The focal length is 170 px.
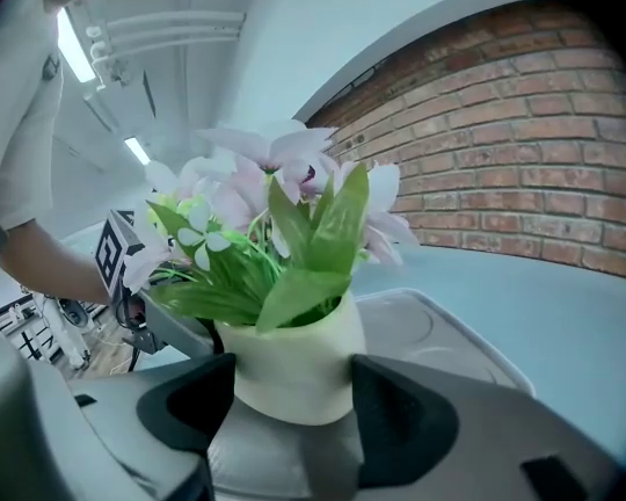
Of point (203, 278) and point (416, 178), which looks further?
point (416, 178)

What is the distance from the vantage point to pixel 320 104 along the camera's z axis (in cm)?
69.1

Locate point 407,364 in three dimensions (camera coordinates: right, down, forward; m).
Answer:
(0.041, 0.047, 0.061)

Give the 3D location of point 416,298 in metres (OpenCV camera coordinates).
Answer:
(0.162, 0.072, 0.248)

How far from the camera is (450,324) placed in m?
0.179

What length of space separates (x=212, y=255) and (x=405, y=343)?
20.0 cm

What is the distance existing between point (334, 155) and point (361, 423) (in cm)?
92.9

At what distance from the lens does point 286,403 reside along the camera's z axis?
0.239 ft

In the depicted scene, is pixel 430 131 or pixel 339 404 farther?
pixel 430 131

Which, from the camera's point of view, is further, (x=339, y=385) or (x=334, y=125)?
(x=334, y=125)

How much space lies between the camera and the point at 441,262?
39.4 centimetres

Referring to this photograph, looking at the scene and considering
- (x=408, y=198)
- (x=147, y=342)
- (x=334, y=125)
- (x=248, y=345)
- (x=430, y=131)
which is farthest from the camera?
(x=334, y=125)

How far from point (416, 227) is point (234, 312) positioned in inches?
25.55

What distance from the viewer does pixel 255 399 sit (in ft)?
0.251

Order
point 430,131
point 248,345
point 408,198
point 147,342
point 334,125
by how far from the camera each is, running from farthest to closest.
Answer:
point 334,125
point 408,198
point 430,131
point 147,342
point 248,345

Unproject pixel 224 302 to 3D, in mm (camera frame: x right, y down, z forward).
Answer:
(-43, 25, 76)

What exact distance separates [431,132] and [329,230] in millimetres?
617

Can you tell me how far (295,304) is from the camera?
0.070 meters

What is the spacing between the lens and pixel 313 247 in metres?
0.079

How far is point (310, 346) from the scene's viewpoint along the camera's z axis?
6.9cm

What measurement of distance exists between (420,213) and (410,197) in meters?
0.064

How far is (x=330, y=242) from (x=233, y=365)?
7.8cm

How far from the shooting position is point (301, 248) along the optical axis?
0.079 meters
